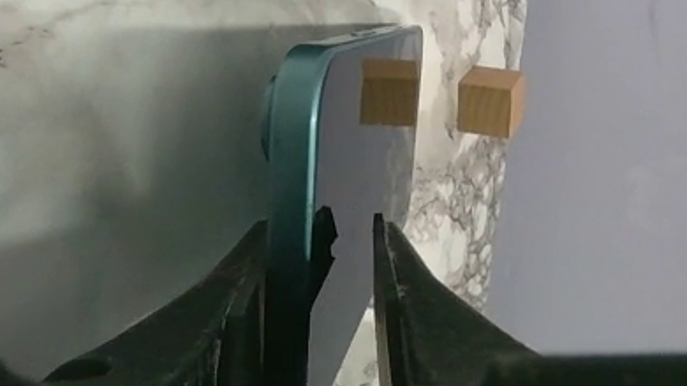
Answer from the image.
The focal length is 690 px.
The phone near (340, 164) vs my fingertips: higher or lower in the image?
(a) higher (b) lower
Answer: (a)
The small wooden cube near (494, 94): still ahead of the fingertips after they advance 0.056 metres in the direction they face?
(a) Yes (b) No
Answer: (a)
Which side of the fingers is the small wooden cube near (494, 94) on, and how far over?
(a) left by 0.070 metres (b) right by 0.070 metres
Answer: (b)
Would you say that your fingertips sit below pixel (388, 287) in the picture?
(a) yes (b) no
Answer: (b)
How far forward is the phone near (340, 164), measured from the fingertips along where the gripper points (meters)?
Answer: 0.007 metres
